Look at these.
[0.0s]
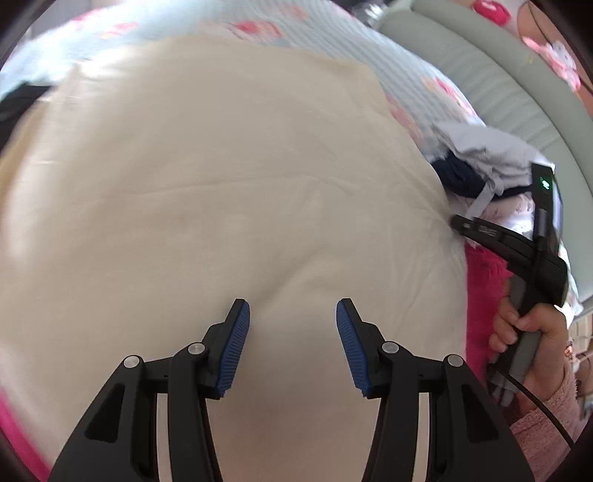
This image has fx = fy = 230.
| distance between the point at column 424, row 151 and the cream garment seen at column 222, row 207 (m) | 0.27 |
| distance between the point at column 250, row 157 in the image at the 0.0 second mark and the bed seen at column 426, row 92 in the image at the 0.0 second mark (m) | 0.42 |
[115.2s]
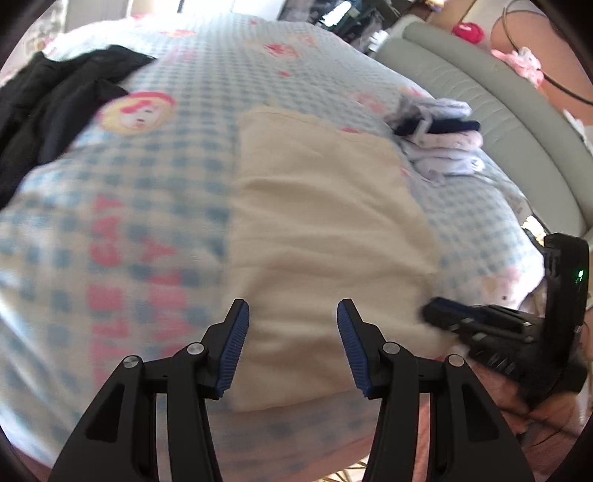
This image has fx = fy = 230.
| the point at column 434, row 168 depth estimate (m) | 0.38 |
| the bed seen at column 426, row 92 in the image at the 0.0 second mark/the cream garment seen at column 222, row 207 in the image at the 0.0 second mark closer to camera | cream garment |
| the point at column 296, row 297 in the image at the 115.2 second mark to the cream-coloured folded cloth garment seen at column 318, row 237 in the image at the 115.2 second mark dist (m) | 0.05 |
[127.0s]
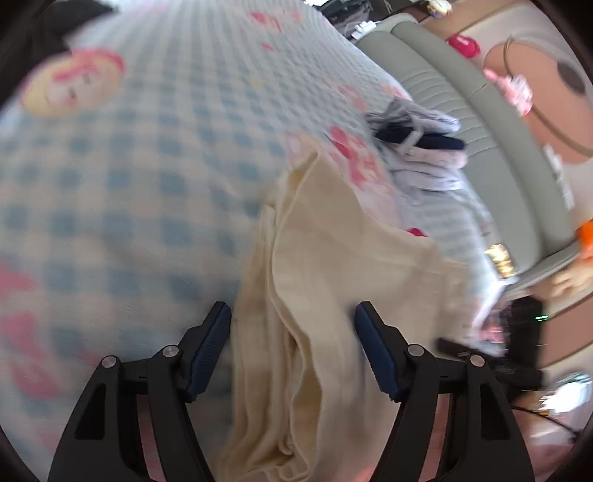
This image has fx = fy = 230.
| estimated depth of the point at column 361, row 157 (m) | 0.31 |
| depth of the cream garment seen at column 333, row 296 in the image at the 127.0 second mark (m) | 0.11 |
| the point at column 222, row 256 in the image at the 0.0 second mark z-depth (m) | 0.14 |
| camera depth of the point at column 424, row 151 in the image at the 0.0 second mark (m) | 0.25 |
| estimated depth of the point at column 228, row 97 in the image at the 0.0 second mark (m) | 0.20 |
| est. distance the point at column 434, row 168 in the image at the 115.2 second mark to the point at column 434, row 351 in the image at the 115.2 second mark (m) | 0.38 |
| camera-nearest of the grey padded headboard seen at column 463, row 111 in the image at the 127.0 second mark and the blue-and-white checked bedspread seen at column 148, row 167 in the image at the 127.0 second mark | blue-and-white checked bedspread |
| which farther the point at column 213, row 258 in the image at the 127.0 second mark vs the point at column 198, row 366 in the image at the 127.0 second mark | point at column 213, row 258 in the image at the 127.0 second mark |
